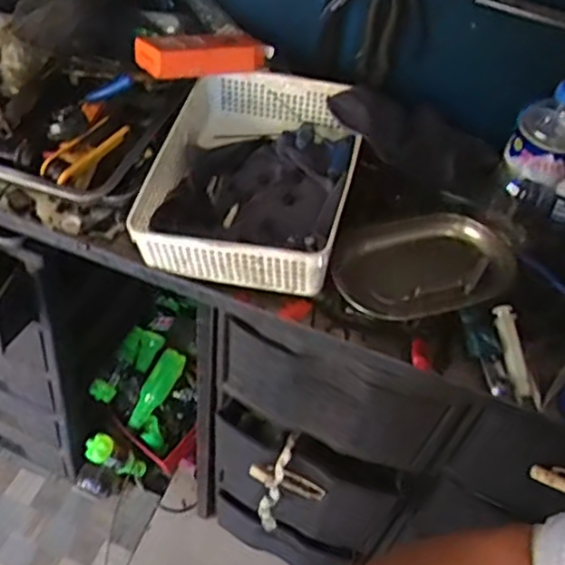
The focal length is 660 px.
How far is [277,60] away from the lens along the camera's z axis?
3.130ft

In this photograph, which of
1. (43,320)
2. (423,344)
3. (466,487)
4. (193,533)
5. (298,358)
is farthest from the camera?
(193,533)

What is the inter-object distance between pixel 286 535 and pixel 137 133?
32.95 inches

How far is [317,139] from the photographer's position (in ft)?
3.101

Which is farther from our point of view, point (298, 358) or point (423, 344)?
point (298, 358)

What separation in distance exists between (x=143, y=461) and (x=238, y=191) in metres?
0.818

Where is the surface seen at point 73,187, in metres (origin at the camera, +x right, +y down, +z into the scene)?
(-0.260, -0.119, 0.810)

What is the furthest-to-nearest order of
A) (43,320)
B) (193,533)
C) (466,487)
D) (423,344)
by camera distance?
(193,533) > (43,320) > (466,487) > (423,344)

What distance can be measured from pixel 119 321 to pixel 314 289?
75.4 centimetres

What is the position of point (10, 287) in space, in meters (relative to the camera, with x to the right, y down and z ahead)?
(-0.393, 0.007, 0.938)

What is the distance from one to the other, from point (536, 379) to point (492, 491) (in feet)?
0.724

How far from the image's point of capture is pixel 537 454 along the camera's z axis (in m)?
0.807

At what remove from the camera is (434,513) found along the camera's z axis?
1035 mm

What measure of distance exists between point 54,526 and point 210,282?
938mm

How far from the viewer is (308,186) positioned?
91.3 cm

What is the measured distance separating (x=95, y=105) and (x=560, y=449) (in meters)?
0.723

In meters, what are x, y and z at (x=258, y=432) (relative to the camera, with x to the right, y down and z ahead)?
(-0.037, 0.236, 1.040)

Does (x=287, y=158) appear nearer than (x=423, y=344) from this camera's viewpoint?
No

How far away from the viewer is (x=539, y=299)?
81.8 centimetres

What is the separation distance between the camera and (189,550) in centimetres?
144.2

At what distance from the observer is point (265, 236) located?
0.862m

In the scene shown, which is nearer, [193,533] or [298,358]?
[298,358]

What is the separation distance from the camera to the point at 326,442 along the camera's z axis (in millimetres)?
974
